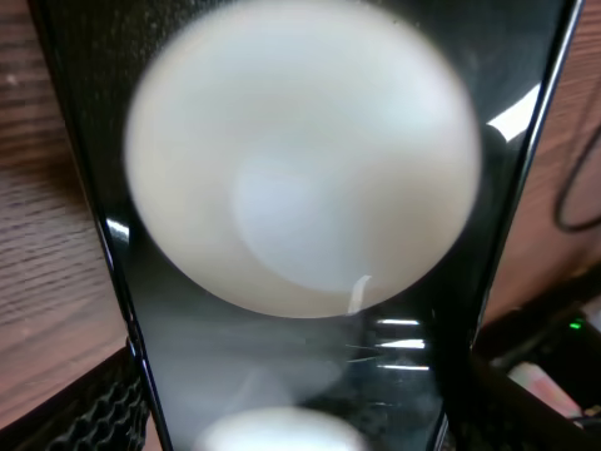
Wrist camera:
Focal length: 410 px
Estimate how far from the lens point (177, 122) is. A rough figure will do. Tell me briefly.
6 centimeters from the camera.

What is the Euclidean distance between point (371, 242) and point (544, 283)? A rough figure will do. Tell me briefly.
About 36 centimeters.

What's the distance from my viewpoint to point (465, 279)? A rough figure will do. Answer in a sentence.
Point (465, 279) sits about 8 centimeters away.

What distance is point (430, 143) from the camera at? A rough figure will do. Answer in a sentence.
It's 6 centimeters away.

